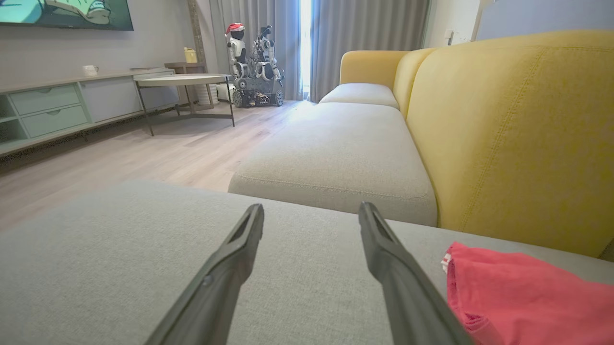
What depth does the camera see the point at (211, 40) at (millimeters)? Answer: 3294 millimeters or so.
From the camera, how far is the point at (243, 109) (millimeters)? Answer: About 3130 millimeters from the camera.
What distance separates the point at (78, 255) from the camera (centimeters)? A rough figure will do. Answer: The point at (78, 255) sits about 32 centimeters away.
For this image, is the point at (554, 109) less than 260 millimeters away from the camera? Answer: no
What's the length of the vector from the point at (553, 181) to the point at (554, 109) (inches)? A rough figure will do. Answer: The distance is about 5 inches.
